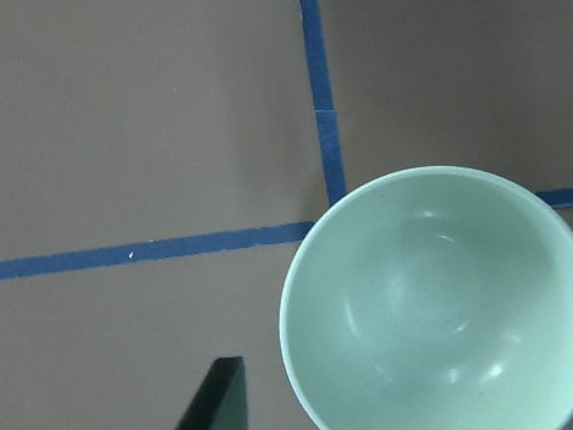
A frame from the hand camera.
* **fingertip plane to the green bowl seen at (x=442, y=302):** 0.12 m
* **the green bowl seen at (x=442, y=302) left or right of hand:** right
